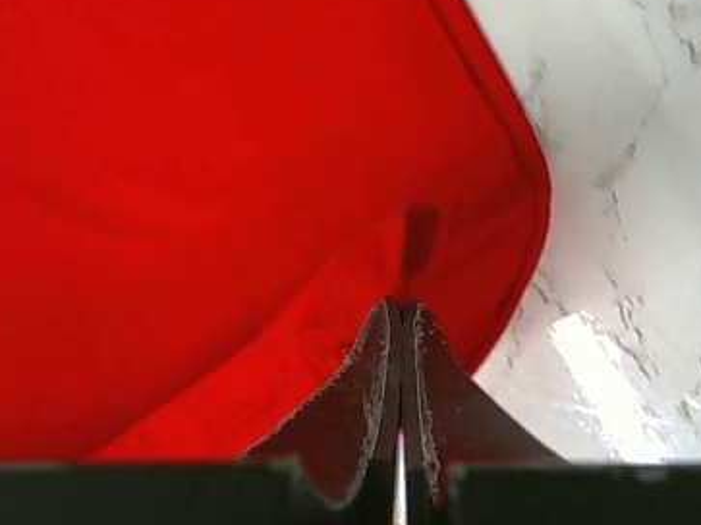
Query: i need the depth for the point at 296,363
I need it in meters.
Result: approx. 0.278 m
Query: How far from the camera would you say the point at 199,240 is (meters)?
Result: approx. 0.296 m
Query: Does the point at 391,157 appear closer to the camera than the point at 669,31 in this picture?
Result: nope
